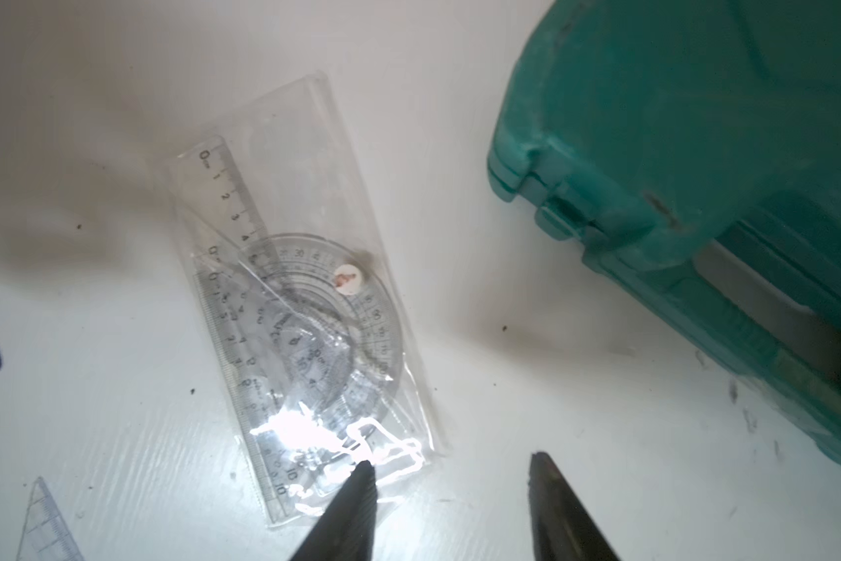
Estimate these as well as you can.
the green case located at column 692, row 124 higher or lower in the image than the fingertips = higher
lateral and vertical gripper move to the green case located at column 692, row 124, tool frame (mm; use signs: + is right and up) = [+69, +85]
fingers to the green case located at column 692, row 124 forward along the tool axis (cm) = 4.1
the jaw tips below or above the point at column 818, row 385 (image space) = below
